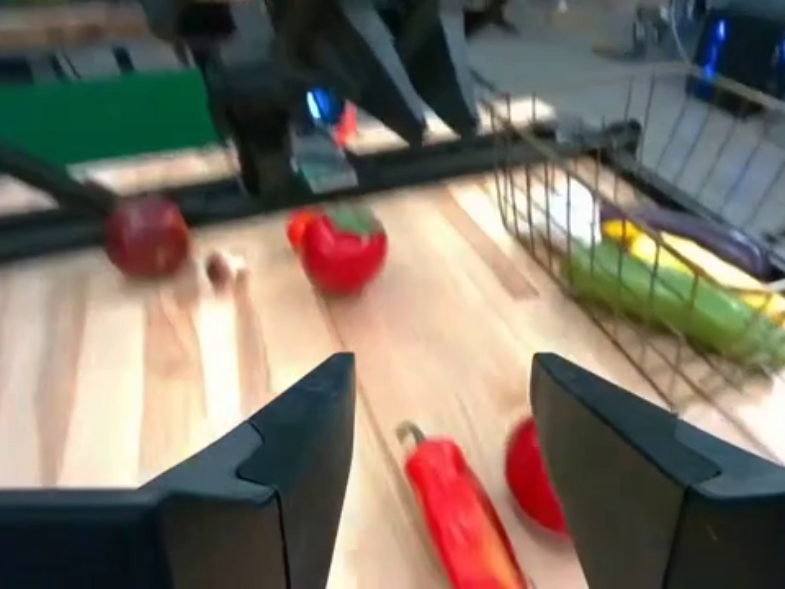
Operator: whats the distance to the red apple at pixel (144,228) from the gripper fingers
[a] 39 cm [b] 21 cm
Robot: a
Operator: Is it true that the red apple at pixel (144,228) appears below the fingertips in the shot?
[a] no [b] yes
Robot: a
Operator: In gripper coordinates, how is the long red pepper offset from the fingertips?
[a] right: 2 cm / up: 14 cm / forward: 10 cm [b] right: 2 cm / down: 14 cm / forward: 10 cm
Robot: b
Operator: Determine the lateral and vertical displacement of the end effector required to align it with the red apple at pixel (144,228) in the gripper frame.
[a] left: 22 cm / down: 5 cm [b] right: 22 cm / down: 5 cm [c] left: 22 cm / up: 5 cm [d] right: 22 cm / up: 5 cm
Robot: a
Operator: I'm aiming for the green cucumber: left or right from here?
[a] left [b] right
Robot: b
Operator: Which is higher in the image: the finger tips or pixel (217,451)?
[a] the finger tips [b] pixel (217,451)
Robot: a
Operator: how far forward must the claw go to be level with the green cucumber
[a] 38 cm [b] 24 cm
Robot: b
